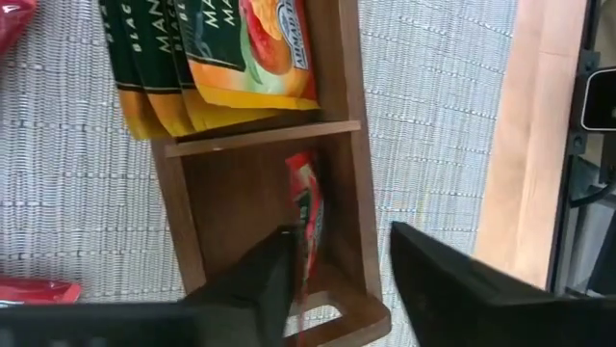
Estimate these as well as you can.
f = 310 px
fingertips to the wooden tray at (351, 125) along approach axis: 0.016 metres
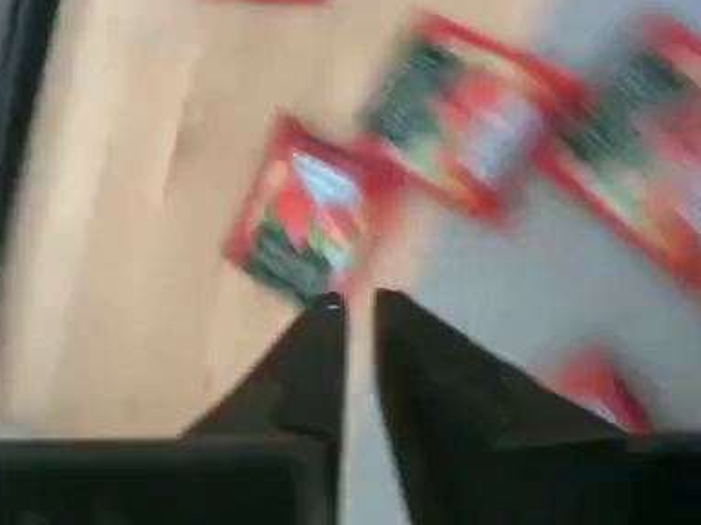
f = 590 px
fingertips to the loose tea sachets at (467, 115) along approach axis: 0.125 metres
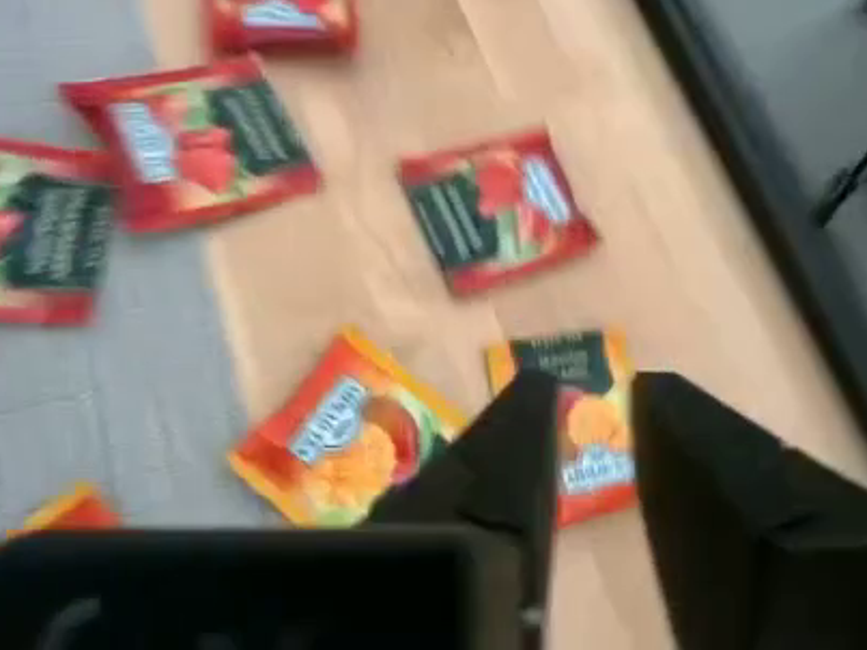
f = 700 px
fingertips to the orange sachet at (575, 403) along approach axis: 0.155 metres
